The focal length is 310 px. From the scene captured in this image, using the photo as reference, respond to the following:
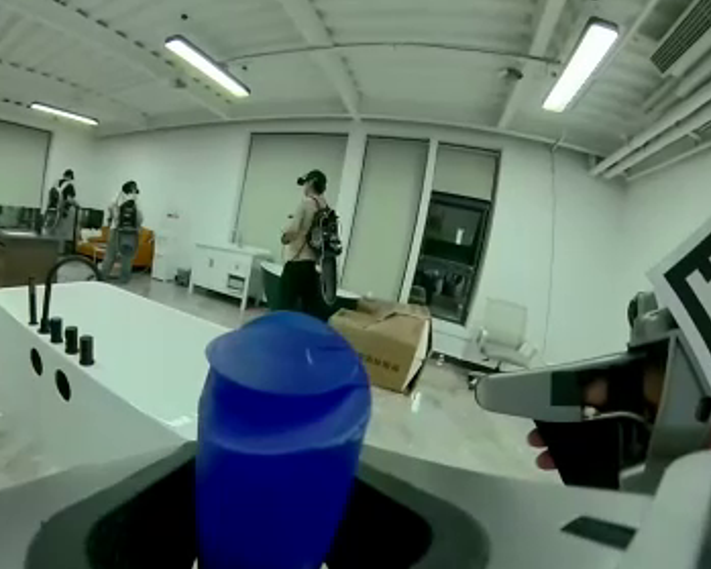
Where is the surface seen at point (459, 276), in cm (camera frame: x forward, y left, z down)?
(401.2, -131.2, -10.5)

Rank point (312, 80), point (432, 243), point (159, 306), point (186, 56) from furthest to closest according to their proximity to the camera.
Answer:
point (432, 243), point (312, 80), point (186, 56), point (159, 306)

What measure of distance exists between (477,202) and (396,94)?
162.0 cm

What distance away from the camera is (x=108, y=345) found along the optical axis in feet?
2.619

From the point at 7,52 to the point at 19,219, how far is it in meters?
3.440

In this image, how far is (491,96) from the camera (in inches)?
124.19

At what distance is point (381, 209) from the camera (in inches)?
160.95

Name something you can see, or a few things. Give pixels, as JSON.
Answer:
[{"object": "blue bottle", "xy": [276, 463]}]

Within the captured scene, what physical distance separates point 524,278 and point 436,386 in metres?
1.754

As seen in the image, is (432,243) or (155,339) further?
(432,243)

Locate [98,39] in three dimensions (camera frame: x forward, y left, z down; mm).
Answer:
(1818, 2233, -2487)

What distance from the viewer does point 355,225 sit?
4.157m

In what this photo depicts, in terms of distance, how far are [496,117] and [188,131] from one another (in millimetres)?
4663

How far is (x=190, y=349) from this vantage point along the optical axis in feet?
3.255

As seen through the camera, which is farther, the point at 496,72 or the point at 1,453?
the point at 496,72

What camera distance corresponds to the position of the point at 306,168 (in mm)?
4248

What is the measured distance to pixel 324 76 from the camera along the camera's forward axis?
317.6 cm

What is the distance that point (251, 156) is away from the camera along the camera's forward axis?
14.403 feet
